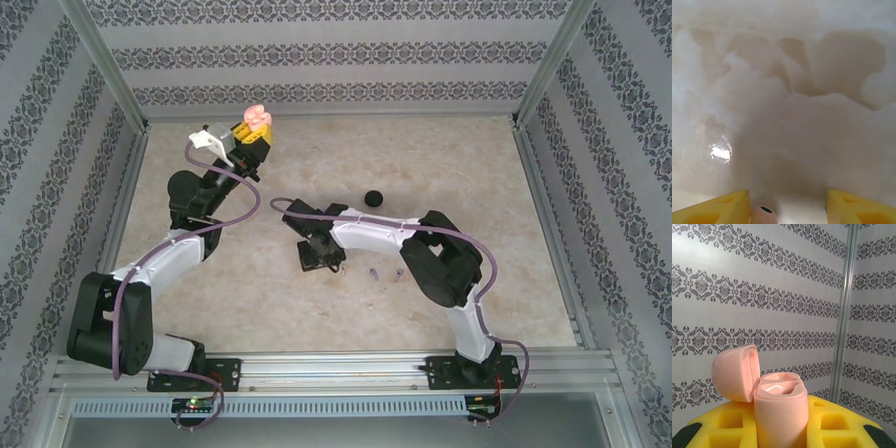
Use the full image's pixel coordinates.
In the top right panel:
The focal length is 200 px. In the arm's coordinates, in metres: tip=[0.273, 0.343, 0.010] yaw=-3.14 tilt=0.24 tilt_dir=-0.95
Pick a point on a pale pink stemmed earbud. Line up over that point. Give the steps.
Pale pink stemmed earbud: pixel (762, 223)
Where the gripper would land: (788, 197)
Offset right in the image ~ -0.012 m
Offset up in the image ~ -0.013 m
Image right, in the arm's axes = (cos(yaw), sin(yaw)) = (cos(-3.14), sin(-3.14)) = (-1.000, -0.002)
Image up, in the arm's axes = (-sin(yaw), cos(yaw)) = (0.002, -1.000)
Move = offset right * image right + offset up * image up = -0.012 * (-1.000, -0.002) + (-0.013) * (0.002, -1.000) = (0.012, 0.013) m
Goal = tip + move = (0.273, 0.343) + (0.012, 0.013) = (0.285, 0.356) m
Distance to move = sqrt(0.012**2 + 0.013**2) = 0.018 m
Lined up before moving (within 0.02 m)? 0.018 < 0.02, so yes
